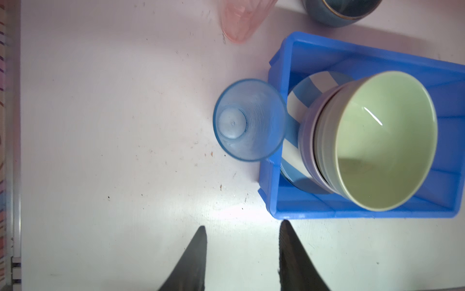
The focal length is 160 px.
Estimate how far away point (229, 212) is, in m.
0.325
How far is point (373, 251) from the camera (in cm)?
39.2
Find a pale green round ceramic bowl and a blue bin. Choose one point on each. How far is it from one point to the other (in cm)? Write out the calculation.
Pale green round ceramic bowl: pixel (375, 141), depth ≈ 25.2 cm
Blue bin: pixel (309, 53), depth ≈ 25.1 cm
Offset in the image plane ≈ 16.4 cm
Depth offset = 25.2 - 25.1 = 0.1 cm
Straight-line distance = sqrt(offset in the image plane^2 + depth offset^2) = sqrt(16.4^2 + 0.1^2) = 16.4 cm
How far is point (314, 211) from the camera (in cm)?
24.2
